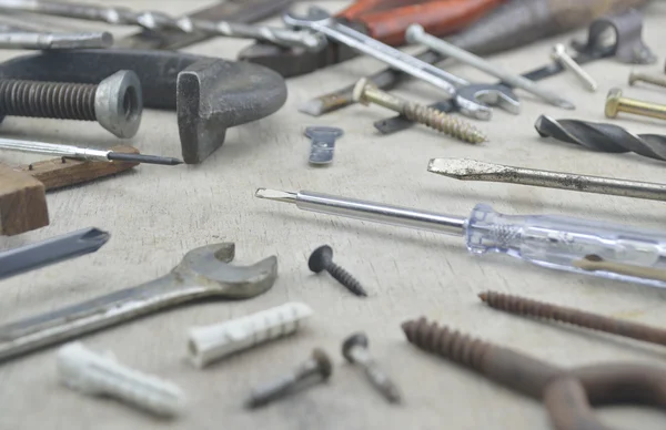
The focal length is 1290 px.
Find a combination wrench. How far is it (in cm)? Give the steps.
Pixel: (412, 67)
Endpoints: (285, 13), (516, 113)
Span in pixels = sqrt((516 - 285)**2 + (113 - 13)**2) = 252 px
Real span ~ 9.5 cm
Depth = focal length * real span / span in pixels = 1290 * 9.5 / 252 = 48.6 cm
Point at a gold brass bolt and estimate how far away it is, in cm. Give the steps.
Pixel: (419, 113)
Endpoints: (354, 88), (486, 140)
Span in pixels = sqrt((486 - 354)**2 + (140 - 88)**2) = 142 px
Real span ~ 4.9 cm
Depth = focal length * real span / span in pixels = 1290 * 4.9 / 142 = 44.5 cm
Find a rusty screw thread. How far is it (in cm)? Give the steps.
Pixel: (446, 343)
Endpoints: (402, 325), (483, 357)
Span in pixels = sqrt((483 - 402)**2 + (357 - 325)**2) = 87 px
Real span ~ 2.1 cm
Depth = focal length * real span / span in pixels = 1290 * 2.1 / 87 = 31.1 cm
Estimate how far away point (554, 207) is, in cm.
39.1
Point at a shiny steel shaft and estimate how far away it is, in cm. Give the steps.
Pixel: (370, 211)
Endpoints: (256, 191), (463, 226)
Span in pixels = sqrt((463 - 256)**2 + (226 - 191)**2) = 210 px
Real span ~ 6.0 cm
Depth = focal length * real span / span in pixels = 1290 * 6.0 / 210 = 36.9 cm
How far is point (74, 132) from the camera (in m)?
0.445
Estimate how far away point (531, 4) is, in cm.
54.1
